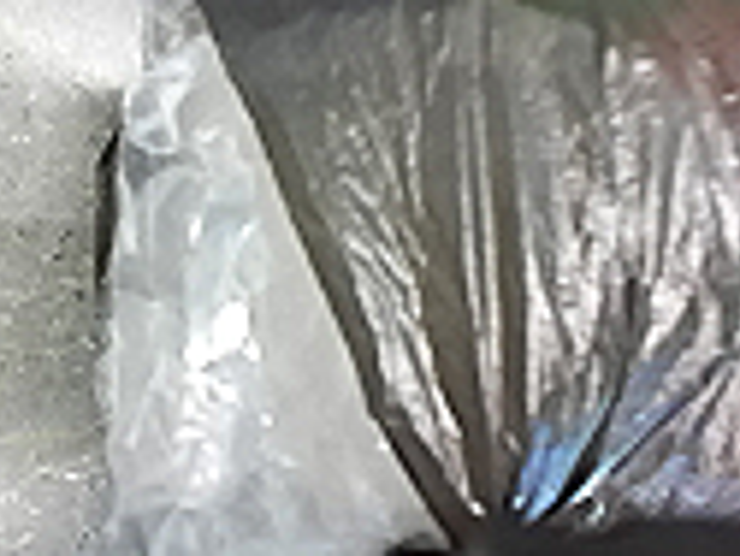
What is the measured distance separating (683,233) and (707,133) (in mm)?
26

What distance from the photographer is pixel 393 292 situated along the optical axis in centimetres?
12.7

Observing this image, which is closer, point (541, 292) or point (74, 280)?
point (541, 292)

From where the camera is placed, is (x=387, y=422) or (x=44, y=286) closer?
(x=387, y=422)

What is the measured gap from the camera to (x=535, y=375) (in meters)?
0.126

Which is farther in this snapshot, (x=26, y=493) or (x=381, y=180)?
(x=26, y=493)

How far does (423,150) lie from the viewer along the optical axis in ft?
0.438

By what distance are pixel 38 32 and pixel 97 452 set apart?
0.663 feet

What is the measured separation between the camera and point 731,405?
13.3cm

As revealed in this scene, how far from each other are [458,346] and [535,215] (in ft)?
0.119

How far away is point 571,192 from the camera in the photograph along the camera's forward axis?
0.436ft

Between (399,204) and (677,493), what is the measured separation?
94mm

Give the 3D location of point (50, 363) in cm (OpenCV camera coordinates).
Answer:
(-15.0, 4.0, 24.2)

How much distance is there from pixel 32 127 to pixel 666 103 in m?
0.253

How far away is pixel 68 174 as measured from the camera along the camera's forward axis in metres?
0.247

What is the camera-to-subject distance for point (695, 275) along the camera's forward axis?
5.30 inches

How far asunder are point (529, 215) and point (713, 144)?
5.0 cm

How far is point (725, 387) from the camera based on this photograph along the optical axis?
0.438ft

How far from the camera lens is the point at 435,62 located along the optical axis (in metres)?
0.137

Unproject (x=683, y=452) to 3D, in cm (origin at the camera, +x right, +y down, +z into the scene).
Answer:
(7.2, 4.1, 13.0)

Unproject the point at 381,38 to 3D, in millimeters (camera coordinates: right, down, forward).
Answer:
(3, -62, 139)
